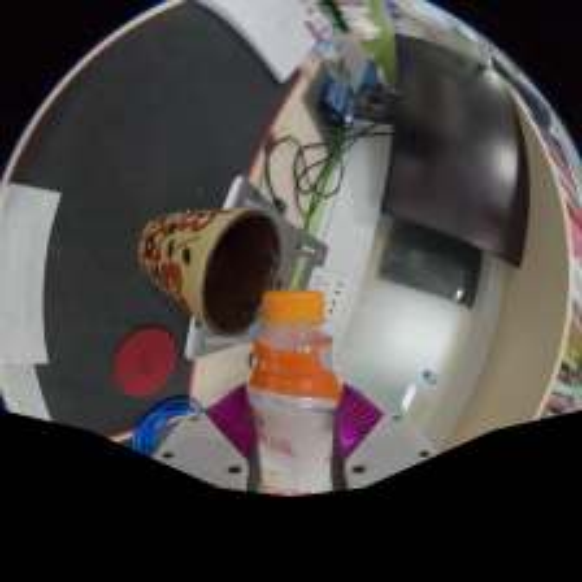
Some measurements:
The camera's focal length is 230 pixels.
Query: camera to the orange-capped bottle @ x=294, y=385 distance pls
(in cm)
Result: 10.1 centimeters
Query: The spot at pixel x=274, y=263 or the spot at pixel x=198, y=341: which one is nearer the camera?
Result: the spot at pixel x=274, y=263
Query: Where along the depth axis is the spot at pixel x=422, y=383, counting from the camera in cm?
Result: 38.1 centimeters
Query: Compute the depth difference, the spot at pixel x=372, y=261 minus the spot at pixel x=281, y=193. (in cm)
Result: 9.5 centimeters
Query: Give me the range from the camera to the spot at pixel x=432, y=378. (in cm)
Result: 37.3 centimeters
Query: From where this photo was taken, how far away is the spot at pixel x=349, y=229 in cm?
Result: 43.9 centimeters
